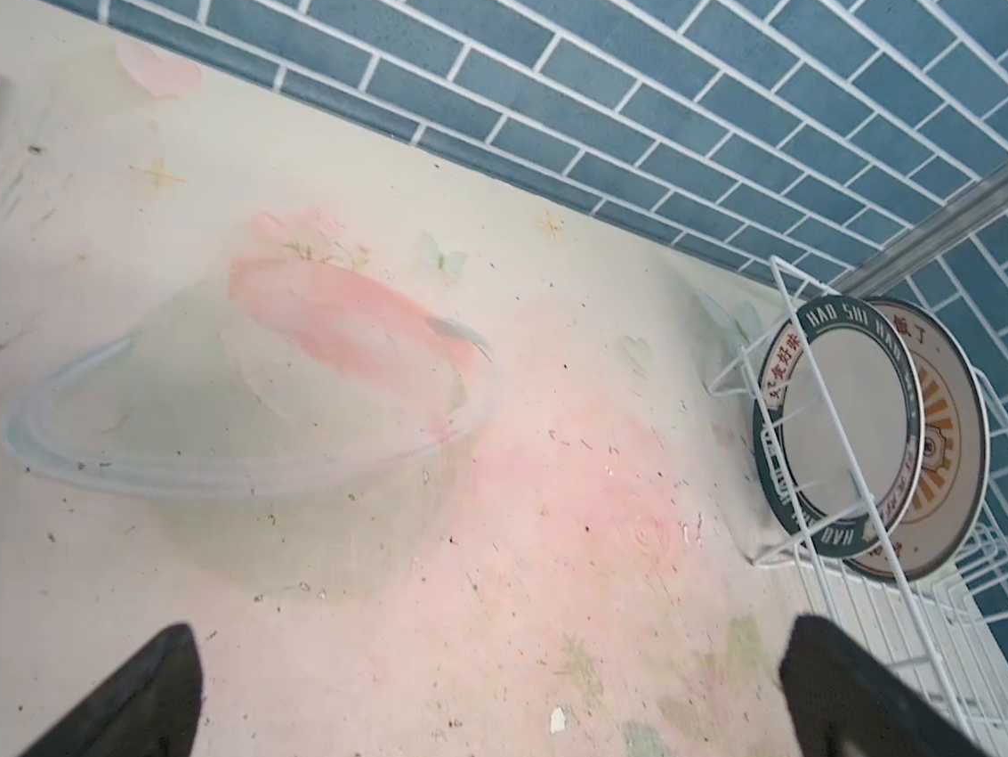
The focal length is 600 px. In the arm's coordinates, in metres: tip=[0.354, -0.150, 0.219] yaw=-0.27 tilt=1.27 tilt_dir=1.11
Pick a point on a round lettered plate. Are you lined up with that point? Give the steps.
Round lettered plate: at (861, 355)
Where the gripper would land, going straight down: below the picture
Offset right in the picture ≈ 0.357 m
Offset up in the picture ≈ 0.239 m
Picture right, in the arm's axes = (cos(yaw), sin(yaw)) = (cos(-0.27), sin(-0.27)) = (0.964, -0.267)
Picture up, in the arm's axes = (-sin(yaw), cos(yaw)) = (0.267, 0.964)
Move = offset right × picture right + offset up × picture up = 0.357 × (0.964, -0.267) + 0.239 × (0.267, 0.964) = (0.408, 0.135) m
New position = tip + move = (0.354, -0.150) + (0.408, 0.135) = (0.762, -0.015) m
Distance to move = √(0.408² + 0.135²) = 0.430 m
Lined up (within 0.02 m)? 0.430 ≥ 0.02, so no
